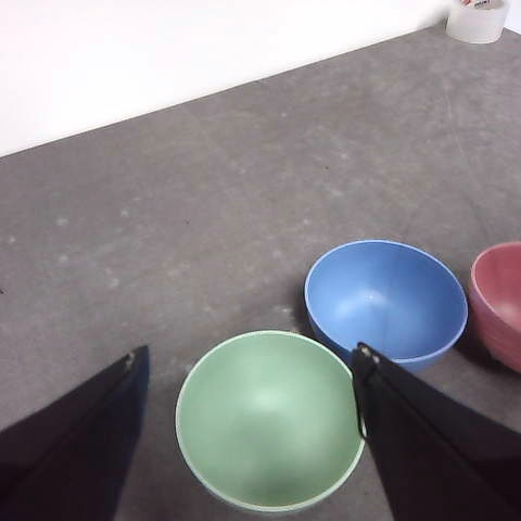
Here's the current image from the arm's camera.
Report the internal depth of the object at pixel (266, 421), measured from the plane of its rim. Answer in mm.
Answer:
66 millimetres
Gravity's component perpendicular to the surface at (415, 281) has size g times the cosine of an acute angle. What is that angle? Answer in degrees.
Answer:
60 deg
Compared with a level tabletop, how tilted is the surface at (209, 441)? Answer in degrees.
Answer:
54 deg
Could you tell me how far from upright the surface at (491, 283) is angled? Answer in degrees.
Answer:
31 deg
